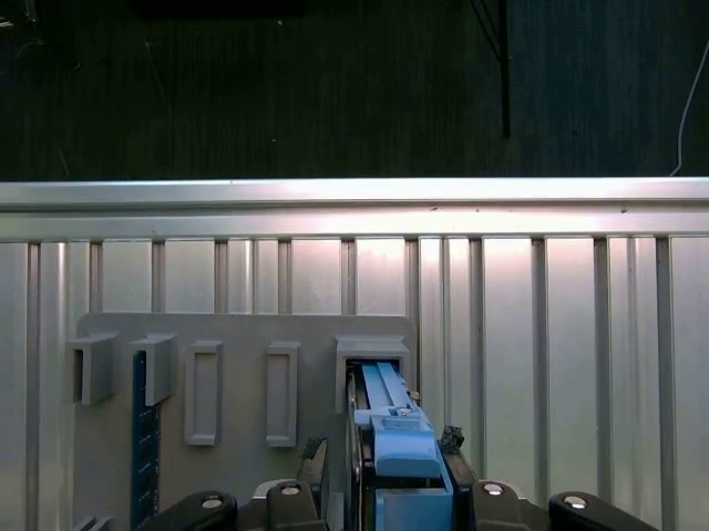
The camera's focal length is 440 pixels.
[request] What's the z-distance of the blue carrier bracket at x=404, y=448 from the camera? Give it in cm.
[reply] 11.6
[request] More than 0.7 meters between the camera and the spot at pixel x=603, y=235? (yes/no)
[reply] No
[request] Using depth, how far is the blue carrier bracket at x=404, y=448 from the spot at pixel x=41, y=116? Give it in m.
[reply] 1.337
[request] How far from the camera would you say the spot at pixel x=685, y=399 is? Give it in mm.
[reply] 271
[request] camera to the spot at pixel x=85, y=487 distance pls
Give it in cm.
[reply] 26.2
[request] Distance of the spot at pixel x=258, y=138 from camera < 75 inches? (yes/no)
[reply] Yes
